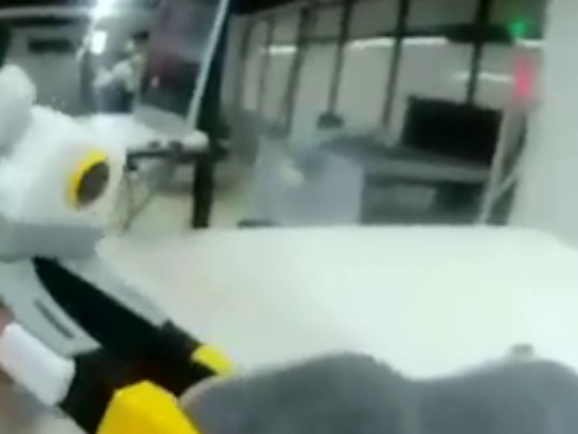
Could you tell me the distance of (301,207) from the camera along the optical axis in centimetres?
253.2

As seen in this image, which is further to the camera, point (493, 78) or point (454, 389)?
point (493, 78)

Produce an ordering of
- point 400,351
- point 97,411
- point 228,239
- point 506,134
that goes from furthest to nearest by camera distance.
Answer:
1. point 506,134
2. point 228,239
3. point 400,351
4. point 97,411

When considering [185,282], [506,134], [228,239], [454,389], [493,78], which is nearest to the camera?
[454,389]

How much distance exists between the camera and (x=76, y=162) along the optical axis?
187 mm

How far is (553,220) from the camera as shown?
2280mm

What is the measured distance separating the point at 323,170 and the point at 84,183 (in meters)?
2.199

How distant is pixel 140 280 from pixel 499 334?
0.362 metres

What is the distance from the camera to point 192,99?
521 mm

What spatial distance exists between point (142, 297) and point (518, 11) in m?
3.787

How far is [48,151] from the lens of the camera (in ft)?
0.584

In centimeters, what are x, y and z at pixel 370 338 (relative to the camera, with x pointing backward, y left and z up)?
(-37.2, -7.0, -10.2)

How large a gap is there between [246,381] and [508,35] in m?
3.772

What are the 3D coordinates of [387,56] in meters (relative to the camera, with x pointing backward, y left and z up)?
(-4.292, -0.959, 1.626)

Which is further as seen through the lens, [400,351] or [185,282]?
[185,282]

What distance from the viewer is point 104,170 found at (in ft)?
0.659

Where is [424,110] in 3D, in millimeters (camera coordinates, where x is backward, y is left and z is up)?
(-3712, -1137, 935)

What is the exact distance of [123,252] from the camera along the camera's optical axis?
0.504 meters

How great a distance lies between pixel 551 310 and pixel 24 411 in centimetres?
55.3

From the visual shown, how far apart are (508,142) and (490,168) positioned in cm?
19.0

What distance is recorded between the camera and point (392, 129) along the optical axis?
4.304 m

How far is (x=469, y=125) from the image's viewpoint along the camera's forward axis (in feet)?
10.737

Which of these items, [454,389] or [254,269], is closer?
[454,389]
